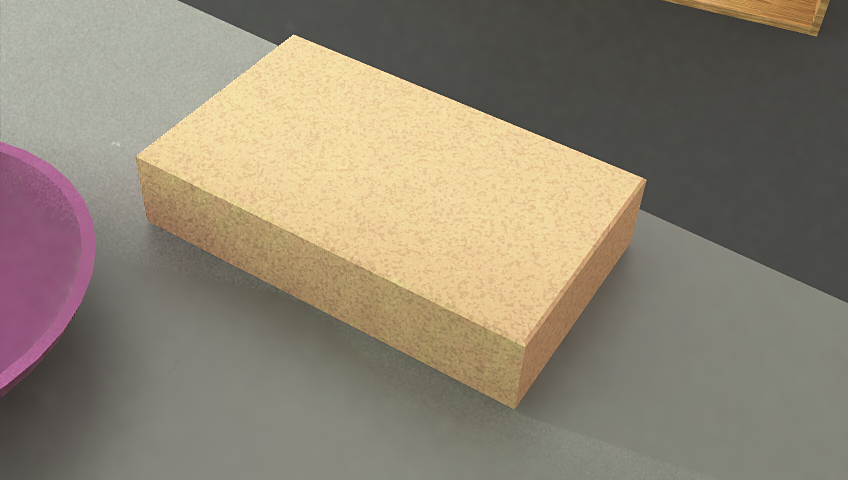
Which is more close to camera, the surface at 671,408 or the surface at 645,214?
The surface at 671,408.

Which is more close to camera, the surface at 541,118 or the surface at 825,405?
The surface at 825,405.

Say the depth of the box at 396,211.
~24.7 cm.

please estimate depth for the surface at 94,244
~23.5 cm.

Can you tell how far the surface at 179,364 is from the camera?
~24.1 cm.

